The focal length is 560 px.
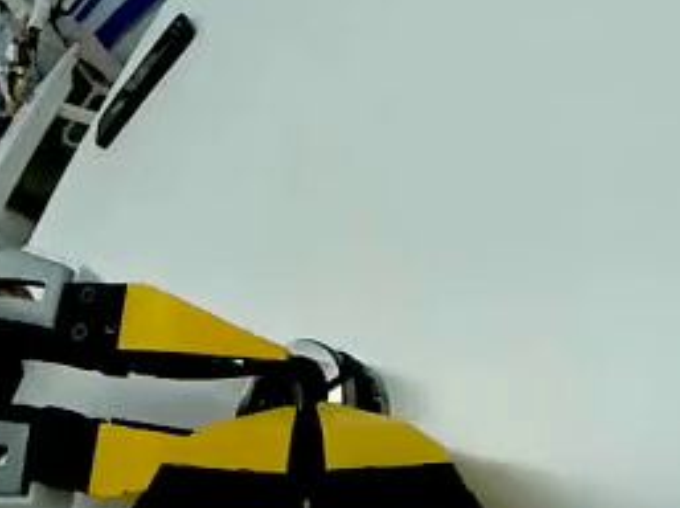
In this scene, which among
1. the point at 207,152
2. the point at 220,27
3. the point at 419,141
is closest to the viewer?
the point at 419,141

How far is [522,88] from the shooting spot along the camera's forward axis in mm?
165

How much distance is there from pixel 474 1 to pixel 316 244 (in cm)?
11.5

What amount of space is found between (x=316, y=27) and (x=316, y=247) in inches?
6.21

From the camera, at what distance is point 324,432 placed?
0.339ft

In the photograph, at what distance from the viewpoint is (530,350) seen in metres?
0.127

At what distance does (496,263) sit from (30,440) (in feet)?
0.436

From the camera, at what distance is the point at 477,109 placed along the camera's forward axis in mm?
176

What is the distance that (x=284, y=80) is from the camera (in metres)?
0.295

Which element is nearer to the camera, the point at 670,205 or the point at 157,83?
the point at 670,205

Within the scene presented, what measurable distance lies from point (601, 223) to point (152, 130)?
39.0 centimetres

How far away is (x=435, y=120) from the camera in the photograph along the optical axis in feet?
0.621

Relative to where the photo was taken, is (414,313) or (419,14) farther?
(419,14)

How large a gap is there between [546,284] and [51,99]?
1987mm

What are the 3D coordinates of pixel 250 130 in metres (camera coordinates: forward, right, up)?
(0.293, -0.048, 0.065)

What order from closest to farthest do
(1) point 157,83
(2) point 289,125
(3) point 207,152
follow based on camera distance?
(2) point 289,125 → (3) point 207,152 → (1) point 157,83

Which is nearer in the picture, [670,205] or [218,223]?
[670,205]

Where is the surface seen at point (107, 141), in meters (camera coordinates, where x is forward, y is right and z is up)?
(0.518, -0.233, 0.107)

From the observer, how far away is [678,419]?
0.307 feet

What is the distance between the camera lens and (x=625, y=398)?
0.105 metres

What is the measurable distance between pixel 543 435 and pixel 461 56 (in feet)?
0.454

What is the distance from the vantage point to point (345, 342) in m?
0.172

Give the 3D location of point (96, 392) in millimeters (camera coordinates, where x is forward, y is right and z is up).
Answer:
(276, -128, -79)
